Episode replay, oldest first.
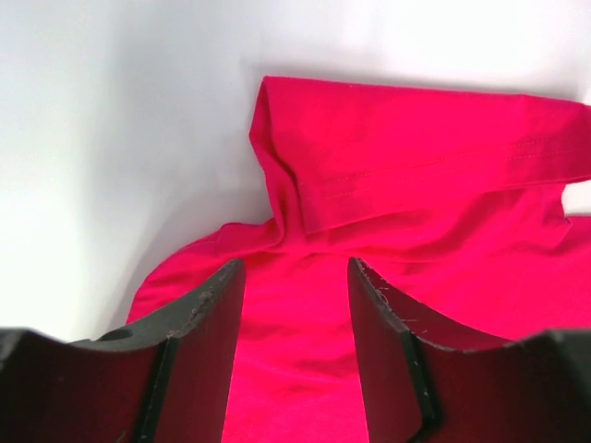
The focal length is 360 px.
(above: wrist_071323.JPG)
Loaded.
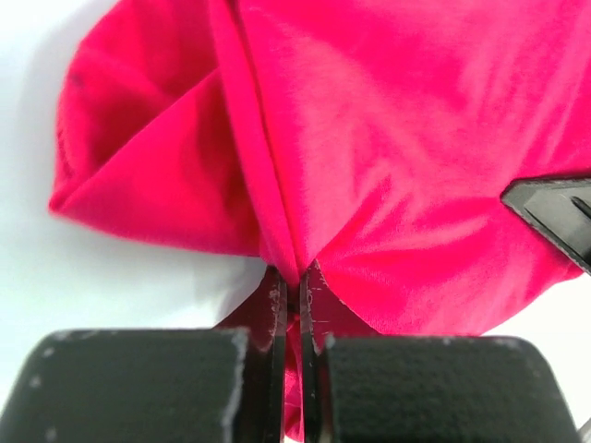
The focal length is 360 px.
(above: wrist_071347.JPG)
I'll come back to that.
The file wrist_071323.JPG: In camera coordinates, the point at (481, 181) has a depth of 0.192 metres.
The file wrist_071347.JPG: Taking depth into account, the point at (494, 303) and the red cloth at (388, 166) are 0.114 metres apart.
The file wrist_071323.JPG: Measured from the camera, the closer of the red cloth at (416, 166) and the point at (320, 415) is the red cloth at (416, 166).
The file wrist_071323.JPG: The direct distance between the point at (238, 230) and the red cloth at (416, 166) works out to 0.096 metres.
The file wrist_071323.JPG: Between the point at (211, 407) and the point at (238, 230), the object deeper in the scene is the point at (238, 230).
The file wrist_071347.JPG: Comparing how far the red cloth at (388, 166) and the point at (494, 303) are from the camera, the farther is the point at (494, 303).
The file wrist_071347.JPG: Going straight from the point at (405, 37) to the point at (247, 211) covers 0.090 metres.
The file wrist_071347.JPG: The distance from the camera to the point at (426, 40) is 0.142 metres.
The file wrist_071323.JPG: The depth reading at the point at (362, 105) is 0.169 metres.
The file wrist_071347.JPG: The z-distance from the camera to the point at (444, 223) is 0.174 metres.
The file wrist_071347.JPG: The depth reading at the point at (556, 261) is 0.212 metres.
